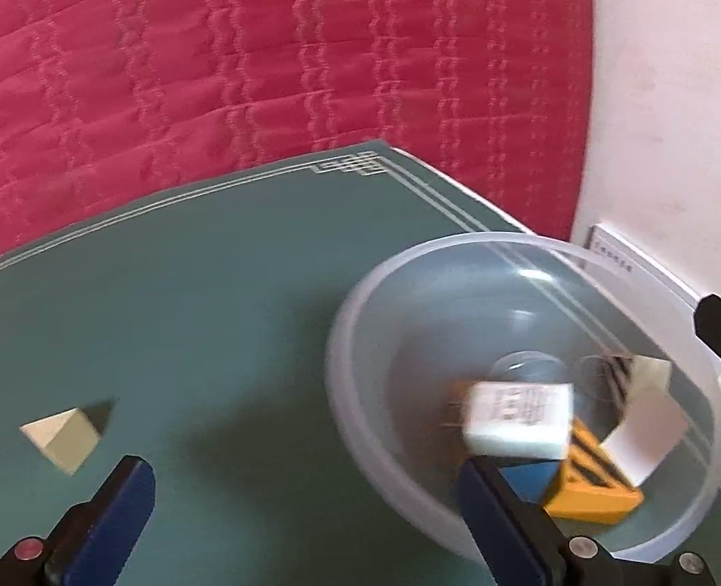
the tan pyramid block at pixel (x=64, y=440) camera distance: 16.9 centimeters.
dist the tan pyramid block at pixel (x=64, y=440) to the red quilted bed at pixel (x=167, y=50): 41.8 centimeters.
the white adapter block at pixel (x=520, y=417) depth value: 15.9 centimeters.
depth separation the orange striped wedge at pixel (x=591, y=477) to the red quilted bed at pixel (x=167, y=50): 24.0 centimeters.
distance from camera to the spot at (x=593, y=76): 68.5 centimeters.
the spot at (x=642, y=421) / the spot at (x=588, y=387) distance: 5.2 centimeters.
